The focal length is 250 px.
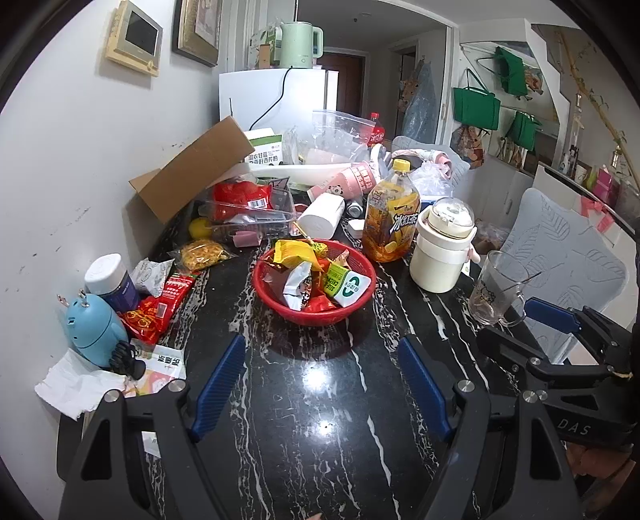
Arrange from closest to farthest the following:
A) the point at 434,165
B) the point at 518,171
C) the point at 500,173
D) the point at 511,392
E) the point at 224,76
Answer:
1. the point at 511,392
2. the point at 434,165
3. the point at 224,76
4. the point at 518,171
5. the point at 500,173

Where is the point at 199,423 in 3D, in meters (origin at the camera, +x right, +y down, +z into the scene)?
(-0.041, 0.052, 0.065)

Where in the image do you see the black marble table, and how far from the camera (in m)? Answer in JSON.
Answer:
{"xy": [320, 420], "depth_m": 0.243}

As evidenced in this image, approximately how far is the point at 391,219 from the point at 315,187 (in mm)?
283

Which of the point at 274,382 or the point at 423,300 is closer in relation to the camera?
the point at 274,382

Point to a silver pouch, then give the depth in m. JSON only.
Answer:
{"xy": [150, 270], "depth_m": 0.370}

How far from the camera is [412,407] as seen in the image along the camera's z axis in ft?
0.833

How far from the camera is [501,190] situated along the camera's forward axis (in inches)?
65.66

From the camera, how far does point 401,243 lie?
0.460m

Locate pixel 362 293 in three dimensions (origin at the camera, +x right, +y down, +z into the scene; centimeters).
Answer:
(5.9, 3.0, 32.5)

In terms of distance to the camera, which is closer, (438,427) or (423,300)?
(438,427)

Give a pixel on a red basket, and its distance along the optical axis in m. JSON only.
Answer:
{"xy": [280, 308], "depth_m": 0.299}

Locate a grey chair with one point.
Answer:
(568, 256)

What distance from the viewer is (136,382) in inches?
9.40

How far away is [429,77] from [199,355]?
254.2 centimetres

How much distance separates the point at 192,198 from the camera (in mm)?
411

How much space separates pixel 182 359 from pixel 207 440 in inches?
4.76

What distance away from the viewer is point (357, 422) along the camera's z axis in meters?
0.241

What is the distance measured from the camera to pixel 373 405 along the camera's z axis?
259 millimetres

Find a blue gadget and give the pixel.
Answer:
[94,328]

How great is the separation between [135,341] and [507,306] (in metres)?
0.595

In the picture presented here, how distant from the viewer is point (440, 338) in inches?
13.33

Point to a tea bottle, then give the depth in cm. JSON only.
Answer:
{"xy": [390, 220], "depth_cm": 41.5}
